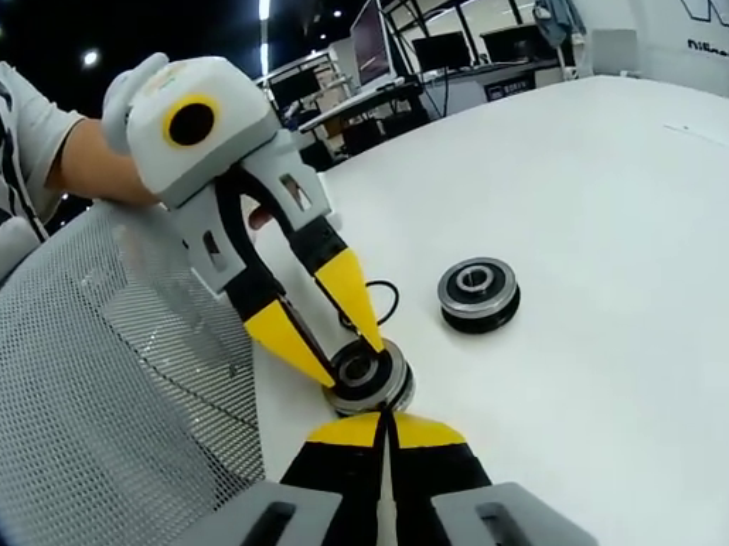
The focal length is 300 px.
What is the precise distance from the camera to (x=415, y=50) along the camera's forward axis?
77.35 inches

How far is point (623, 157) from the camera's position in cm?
20.5

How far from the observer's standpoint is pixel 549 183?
0.223 m

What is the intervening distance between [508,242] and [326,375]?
14.5 cm

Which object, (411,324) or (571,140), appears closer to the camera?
(411,324)

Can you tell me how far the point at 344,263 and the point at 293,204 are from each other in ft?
0.128

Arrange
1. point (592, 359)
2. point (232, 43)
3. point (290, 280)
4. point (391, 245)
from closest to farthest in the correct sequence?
1. point (592, 359)
2. point (391, 245)
3. point (290, 280)
4. point (232, 43)

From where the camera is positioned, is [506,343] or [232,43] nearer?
[506,343]

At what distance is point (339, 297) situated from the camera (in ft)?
0.432

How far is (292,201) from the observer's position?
140 mm

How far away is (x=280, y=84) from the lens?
114.81 inches

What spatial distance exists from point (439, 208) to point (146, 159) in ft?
0.765

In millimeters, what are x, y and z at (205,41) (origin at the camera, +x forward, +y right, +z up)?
(2636, -2123, 3020)

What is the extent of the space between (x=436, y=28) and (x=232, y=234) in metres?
4.575

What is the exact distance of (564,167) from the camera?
234mm

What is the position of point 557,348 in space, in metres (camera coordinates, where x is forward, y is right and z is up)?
(0.114, 0.088, -0.035)

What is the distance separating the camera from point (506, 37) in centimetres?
190.2

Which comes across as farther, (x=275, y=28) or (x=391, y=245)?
(x=275, y=28)

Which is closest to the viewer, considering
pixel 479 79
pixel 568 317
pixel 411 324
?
pixel 568 317

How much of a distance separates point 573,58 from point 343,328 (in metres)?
2.535

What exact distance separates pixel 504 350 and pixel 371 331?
0.209 ft

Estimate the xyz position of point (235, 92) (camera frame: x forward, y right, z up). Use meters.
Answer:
(0.097, -0.052, 0.072)

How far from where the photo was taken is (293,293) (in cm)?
25.1
